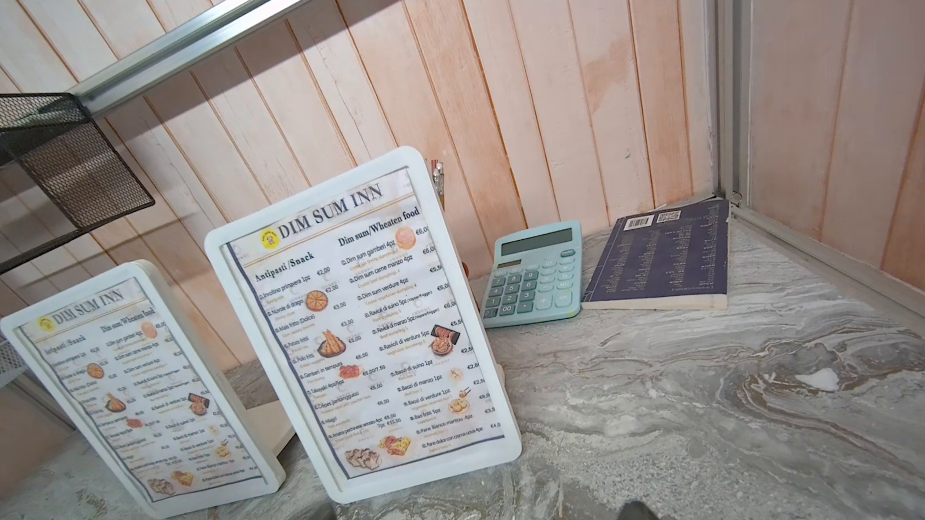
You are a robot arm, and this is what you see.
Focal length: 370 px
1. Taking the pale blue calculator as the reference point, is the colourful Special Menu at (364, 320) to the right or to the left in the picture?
left
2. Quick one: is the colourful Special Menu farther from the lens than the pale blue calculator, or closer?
closer
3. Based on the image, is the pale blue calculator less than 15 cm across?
yes
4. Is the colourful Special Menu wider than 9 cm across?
yes
